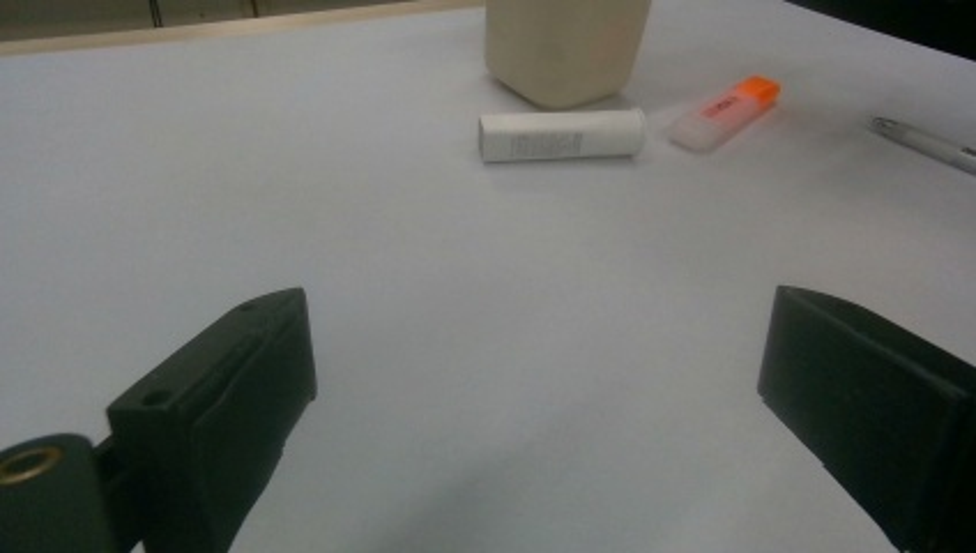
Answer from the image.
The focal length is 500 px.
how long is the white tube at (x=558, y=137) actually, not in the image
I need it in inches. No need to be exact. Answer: It's 4 in long.
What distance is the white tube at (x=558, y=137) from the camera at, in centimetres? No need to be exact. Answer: It's roughly 26 cm from the lens.
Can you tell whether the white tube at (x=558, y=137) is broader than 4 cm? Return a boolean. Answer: false
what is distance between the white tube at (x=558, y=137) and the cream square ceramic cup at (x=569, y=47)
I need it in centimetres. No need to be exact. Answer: I get 6 cm.
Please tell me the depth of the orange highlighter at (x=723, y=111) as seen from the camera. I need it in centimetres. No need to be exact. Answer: Roughly 30 cm from the viewpoint.
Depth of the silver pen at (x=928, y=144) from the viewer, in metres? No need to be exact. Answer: The silver pen at (x=928, y=144) sits about 0.32 m away.
